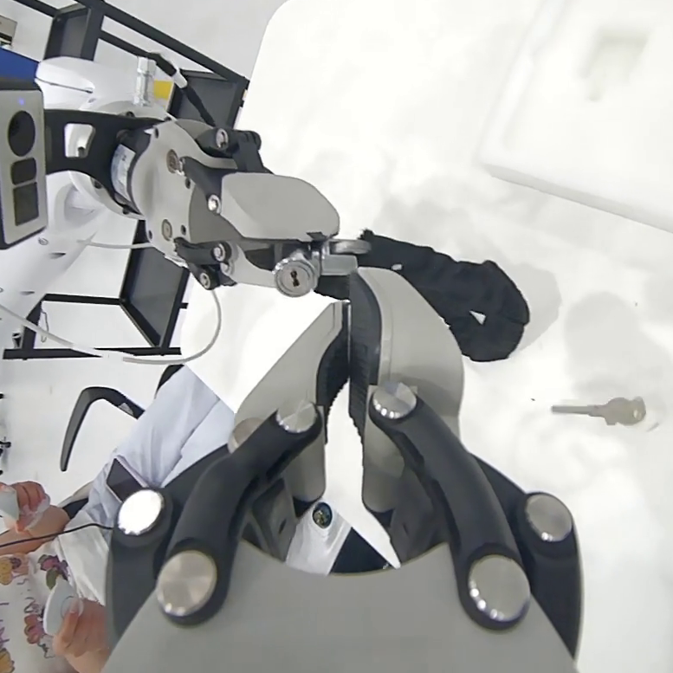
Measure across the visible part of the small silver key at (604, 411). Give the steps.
Actual size ≈ 7.0 cm
Edge pixels: (551, 411), (646, 411)
Size in the image = 646 - 551 = 95 px
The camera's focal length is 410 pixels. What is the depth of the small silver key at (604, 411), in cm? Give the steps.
Distance from the camera = focal length × actual size / size in the image = 410 × 7.0 / 95 = 30.2 cm
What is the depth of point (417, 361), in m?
0.099
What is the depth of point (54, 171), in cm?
22.3
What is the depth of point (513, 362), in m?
0.370
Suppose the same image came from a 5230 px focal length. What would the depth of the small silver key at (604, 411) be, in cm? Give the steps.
Distance from the camera = focal length × actual size / size in the image = 5230 × 7.0 / 95 = 385.4 cm
